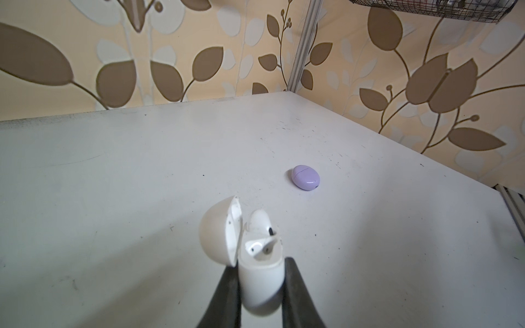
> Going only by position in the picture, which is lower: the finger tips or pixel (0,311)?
pixel (0,311)
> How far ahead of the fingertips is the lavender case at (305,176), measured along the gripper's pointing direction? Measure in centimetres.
20.2 centimetres
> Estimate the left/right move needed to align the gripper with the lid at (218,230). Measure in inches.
0.8 inches left
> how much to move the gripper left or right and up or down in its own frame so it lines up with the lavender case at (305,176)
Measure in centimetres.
7.5 centimetres right / 6.9 centimetres down
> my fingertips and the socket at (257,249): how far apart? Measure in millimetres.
20 millimetres
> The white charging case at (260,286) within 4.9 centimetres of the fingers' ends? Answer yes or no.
yes
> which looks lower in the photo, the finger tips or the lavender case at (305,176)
the finger tips
